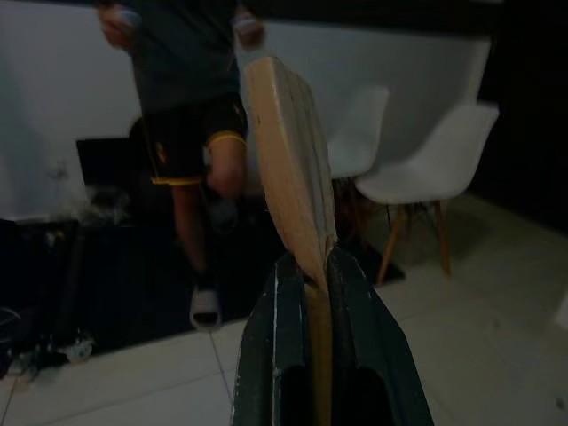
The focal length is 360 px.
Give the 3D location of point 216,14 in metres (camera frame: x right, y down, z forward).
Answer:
(-0.192, -0.556, 1.035)

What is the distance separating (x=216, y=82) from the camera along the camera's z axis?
1071 mm

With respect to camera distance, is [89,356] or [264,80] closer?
[264,80]

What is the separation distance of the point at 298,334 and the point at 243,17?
114.2 cm

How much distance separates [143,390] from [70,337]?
0.990ft

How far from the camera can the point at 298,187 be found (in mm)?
102

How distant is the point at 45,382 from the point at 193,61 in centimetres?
102.6

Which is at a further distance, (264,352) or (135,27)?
(135,27)

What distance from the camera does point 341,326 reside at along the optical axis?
0.075 m

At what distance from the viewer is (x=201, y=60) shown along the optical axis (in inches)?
40.98

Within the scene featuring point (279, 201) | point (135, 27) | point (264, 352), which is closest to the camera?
point (264, 352)

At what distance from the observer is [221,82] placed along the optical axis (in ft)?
3.531

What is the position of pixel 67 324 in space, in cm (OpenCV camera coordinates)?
(-67.9, 36.6, 113.2)

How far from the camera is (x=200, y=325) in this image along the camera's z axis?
1227 millimetres

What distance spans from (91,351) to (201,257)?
0.450 meters

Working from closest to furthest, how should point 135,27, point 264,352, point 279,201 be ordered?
point 264,352
point 279,201
point 135,27

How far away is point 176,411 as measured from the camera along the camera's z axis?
0.962 metres

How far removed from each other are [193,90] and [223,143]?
0.703 ft

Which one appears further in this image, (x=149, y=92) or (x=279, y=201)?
(x=149, y=92)

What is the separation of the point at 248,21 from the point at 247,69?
102.9cm

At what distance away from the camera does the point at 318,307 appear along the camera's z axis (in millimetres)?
88

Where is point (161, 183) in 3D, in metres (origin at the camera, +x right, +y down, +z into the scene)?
(-0.398, -0.081, 1.180)

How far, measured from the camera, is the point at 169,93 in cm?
105.8
